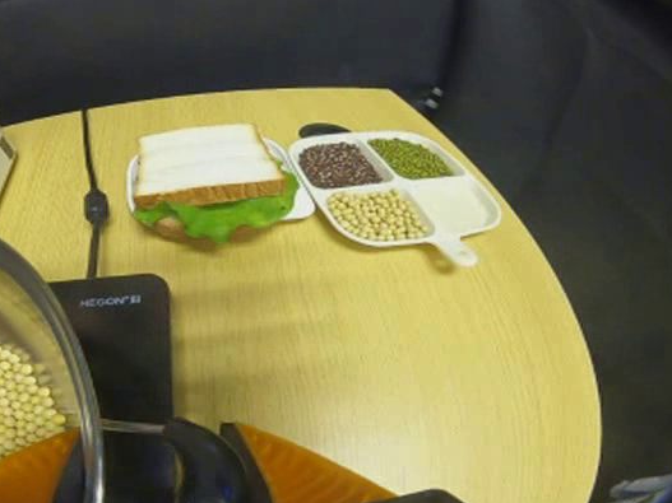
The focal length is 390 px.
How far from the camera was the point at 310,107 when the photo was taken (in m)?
0.393

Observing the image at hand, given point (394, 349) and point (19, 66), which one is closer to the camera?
point (394, 349)

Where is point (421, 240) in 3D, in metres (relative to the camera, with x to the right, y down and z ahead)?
(0.066, -0.011, 0.277)

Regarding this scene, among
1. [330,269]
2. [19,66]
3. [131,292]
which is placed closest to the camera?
[131,292]

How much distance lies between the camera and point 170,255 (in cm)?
22.3

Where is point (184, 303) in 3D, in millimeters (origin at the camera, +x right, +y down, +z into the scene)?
(-85, 33, 202)

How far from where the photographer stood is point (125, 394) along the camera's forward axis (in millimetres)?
141

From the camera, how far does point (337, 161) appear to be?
31.5 centimetres

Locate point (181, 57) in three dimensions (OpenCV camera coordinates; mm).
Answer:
(-184, -340, 478)

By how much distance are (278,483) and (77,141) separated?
1.170 ft

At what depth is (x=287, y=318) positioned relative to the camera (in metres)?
0.211

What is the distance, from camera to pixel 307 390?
0.188 metres

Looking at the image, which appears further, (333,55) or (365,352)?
(333,55)

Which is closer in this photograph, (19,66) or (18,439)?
(18,439)

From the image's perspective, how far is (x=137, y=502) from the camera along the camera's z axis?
0.356 feet

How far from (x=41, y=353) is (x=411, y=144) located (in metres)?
0.369

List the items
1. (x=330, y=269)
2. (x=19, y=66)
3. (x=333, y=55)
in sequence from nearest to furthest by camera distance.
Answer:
1. (x=330, y=269)
2. (x=19, y=66)
3. (x=333, y=55)

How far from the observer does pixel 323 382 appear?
19.3cm

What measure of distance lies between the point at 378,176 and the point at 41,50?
1.650 feet

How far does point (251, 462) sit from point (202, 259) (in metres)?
0.157

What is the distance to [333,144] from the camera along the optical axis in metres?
0.332

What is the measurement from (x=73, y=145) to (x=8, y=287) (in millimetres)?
232

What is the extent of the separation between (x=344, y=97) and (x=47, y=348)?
42.6 cm
